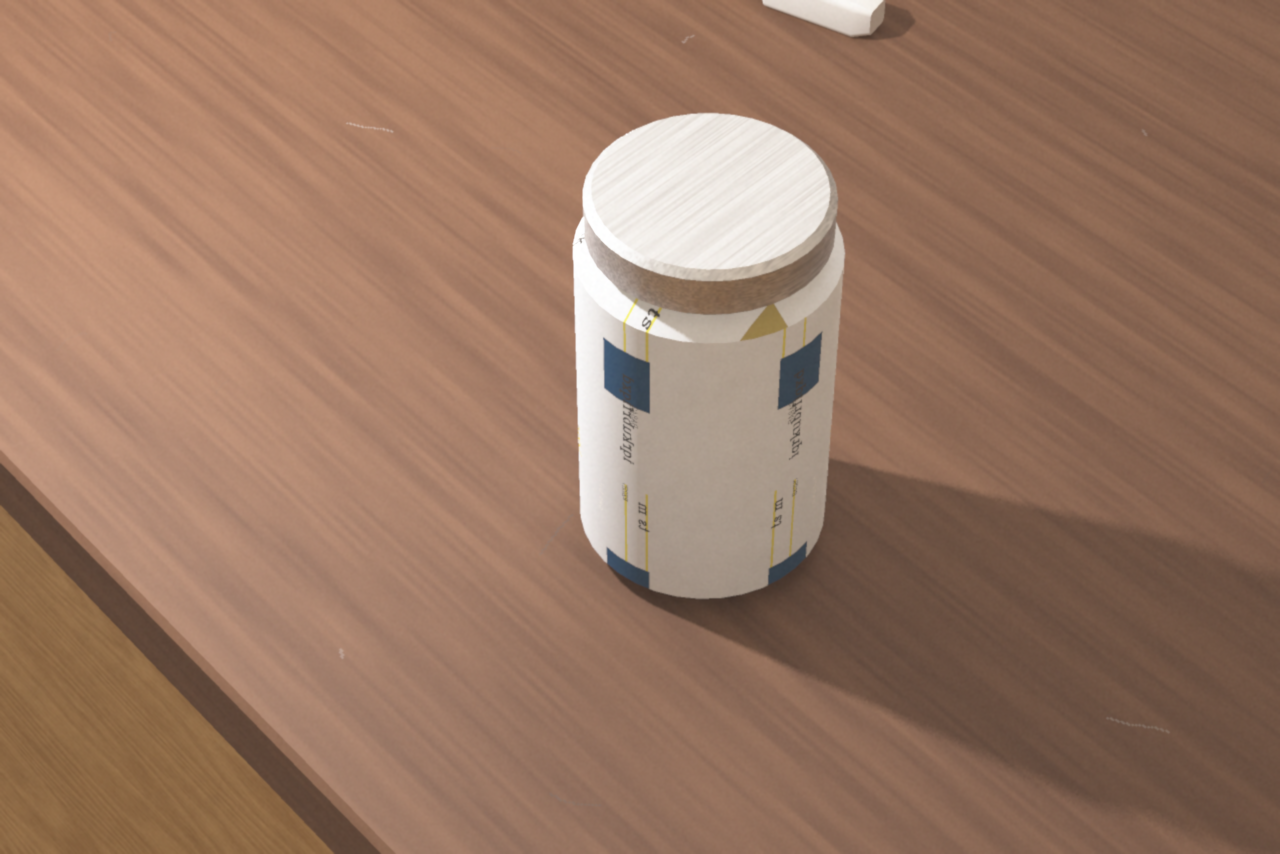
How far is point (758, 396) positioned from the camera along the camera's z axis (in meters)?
0.614

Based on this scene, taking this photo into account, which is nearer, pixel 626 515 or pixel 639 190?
pixel 639 190

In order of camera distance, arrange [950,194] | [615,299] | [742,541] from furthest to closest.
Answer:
[950,194] → [742,541] → [615,299]

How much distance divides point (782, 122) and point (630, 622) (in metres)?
0.221

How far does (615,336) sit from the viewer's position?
0.609 m

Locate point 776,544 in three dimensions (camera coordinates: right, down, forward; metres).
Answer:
(0.037, 0.032, 0.660)

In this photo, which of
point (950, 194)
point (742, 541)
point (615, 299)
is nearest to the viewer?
point (615, 299)

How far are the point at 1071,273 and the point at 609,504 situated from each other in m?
0.193

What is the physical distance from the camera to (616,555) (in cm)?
66.9

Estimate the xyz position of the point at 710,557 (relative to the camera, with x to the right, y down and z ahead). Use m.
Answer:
(0.019, 0.035, 0.655)

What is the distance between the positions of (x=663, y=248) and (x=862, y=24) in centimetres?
27.9

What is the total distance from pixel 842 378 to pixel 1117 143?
0.147 meters

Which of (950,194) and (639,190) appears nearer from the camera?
(639,190)

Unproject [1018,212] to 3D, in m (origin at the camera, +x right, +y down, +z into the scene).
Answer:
(0.121, -0.069, 0.787)

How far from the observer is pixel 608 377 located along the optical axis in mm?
622

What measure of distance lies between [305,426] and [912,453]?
178 mm

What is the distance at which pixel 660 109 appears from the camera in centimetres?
82.4

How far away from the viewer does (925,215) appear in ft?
2.579

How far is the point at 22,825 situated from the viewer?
1575 millimetres

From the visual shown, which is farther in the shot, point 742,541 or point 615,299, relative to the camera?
point 742,541

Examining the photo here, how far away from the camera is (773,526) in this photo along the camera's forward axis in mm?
654

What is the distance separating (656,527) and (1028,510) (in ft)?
0.381

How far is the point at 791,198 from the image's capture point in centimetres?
60.5
